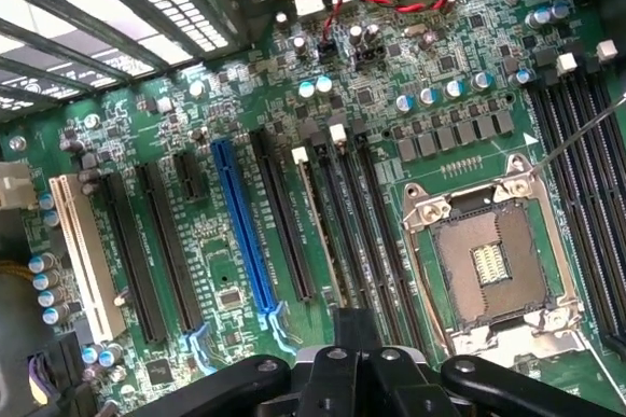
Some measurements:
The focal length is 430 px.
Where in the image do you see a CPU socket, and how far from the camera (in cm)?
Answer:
(489, 267), 22.0 centimeters
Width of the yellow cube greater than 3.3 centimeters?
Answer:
Not in the image
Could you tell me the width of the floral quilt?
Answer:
No floral quilt visible
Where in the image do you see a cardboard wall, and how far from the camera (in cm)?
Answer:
No cardboard wall in view
